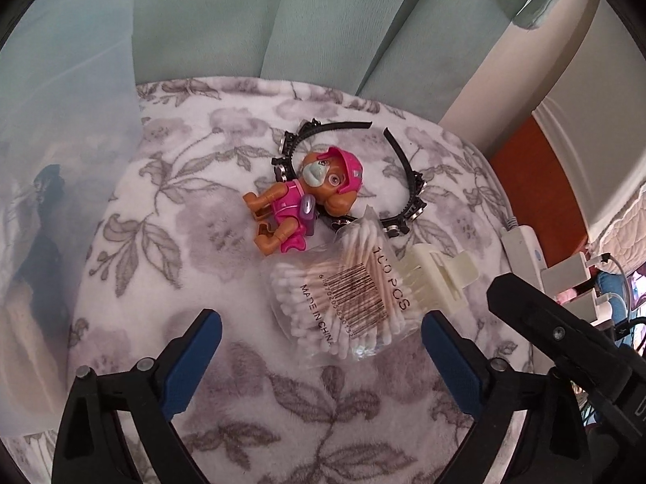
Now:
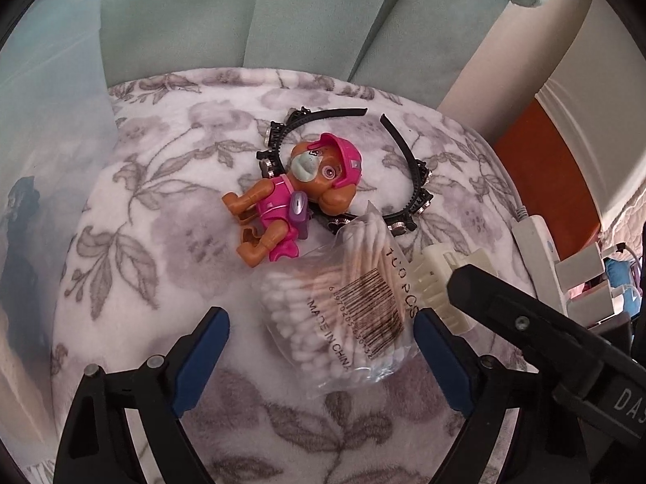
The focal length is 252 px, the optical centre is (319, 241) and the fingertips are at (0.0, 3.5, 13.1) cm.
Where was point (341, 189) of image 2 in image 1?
[344, 195]
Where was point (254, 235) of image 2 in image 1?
[268, 230]
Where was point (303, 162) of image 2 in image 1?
[313, 170]
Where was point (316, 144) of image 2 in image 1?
[324, 154]
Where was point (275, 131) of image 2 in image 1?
[289, 140]
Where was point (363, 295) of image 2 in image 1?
[348, 284]
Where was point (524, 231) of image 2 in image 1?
[512, 239]
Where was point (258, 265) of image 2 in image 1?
[271, 254]
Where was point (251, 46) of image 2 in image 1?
[269, 58]
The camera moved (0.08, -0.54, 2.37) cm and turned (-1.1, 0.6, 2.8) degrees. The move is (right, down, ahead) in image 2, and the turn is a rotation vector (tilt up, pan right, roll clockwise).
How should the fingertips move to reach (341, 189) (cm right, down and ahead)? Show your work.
In image 1: (344, 195)
Lens distortion: small
Corrected for the turn = (344, 195) rotated by (1.1, -0.6, -2.8) degrees = (339, 189)
Disparity in x = 339 - 341 = -2 px, too small to triangulate
Estimated depth ~ 12.7 cm
Right of the camera = (x - centre x) * depth / focal length = (341 - 319) * 12.7 / 252 = 1.1 cm
Down from the camera = (y - centre y) * depth / focal length = (189 - 241) * 12.7 / 252 = -2.6 cm
Offset = (right, down, depth) - fingertips = (1.1, -2.6, 12.7) - (0.0, 3.5, 13.1) = (1.1, -6.1, -0.4) cm
Between the fingers? no
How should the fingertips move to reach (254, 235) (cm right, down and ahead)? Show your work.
In image 1: (268, 230)
Lens distortion: small
Corrected for the turn = (268, 230) rotated by (1.1, -0.6, -2.8) degrees = (265, 228)
Disparity in x = 265 - 254 = 11 px
Pixels from centre = 265 - 319 = -54 px
Depth = (focal length * move right - pixels from centre * move ahead) / disparity = (252 * 0.08 - (-54) * 2.37) / 11 = (20.16 - (-127.98)) / 11 = 148.14 / 11 = 13.5 cm
Right of the camera = (x - centre x) * depth / focal length = (254 - 319) * 13.5 / 252 = -3.5 cm
Down from the camera = (y - centre y) * depth / focal length = (235 - 241) * 13.5 / 252 = -0.3 cm
Offset = (right, down, depth) - fingertips = (-3.5, -0.3, 13.5) - (0.0, 3.5, 13.1) = (-3.5, -3.8, 0.4) cm
Between the fingers? no
